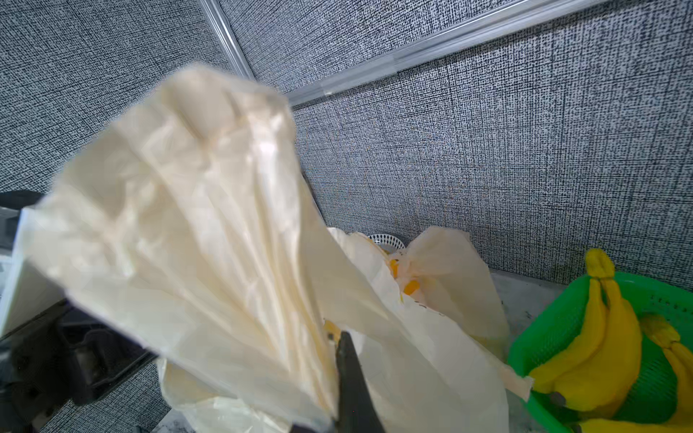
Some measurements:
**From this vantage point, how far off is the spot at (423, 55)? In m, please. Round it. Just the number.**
0.39

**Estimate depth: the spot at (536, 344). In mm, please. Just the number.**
360

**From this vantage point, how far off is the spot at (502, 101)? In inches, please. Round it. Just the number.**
16

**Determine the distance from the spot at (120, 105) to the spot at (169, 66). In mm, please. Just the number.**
150

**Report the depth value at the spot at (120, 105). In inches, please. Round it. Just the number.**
22

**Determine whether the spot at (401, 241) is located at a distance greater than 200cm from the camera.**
No.

